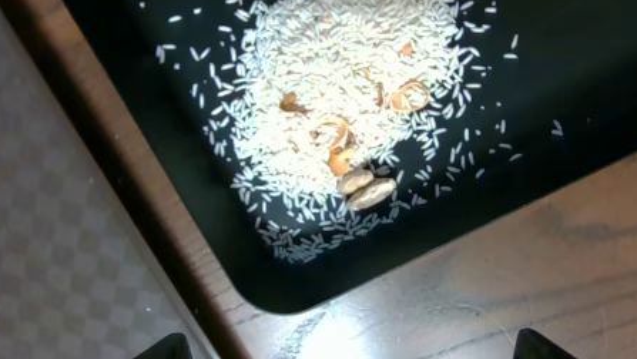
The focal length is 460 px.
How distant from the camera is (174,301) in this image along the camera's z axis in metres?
0.253

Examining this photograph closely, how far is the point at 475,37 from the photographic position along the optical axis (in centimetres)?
22.0

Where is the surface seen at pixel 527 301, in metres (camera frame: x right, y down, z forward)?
(0.116, 0.067, 0.246)

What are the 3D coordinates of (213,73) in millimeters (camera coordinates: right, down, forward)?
(-51, -52, 232)

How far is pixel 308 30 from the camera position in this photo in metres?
0.222

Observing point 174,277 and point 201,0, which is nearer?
point 201,0

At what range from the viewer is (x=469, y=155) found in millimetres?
230

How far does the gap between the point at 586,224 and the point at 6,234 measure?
310mm

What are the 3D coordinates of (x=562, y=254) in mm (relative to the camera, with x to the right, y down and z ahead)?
(132, 40, 240)

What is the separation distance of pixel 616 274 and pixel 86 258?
28.8 centimetres

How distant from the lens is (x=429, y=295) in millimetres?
249

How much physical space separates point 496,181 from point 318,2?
123mm

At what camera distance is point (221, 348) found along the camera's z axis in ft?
0.866

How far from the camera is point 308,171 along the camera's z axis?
234mm

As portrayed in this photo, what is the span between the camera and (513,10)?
0.712ft

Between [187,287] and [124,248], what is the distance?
3.9cm

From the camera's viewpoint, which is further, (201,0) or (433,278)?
(433,278)

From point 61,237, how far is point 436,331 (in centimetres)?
21.0

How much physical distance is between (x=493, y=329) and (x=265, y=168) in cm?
15.4

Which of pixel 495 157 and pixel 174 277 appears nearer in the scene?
pixel 495 157

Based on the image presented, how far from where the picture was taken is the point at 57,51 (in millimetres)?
238
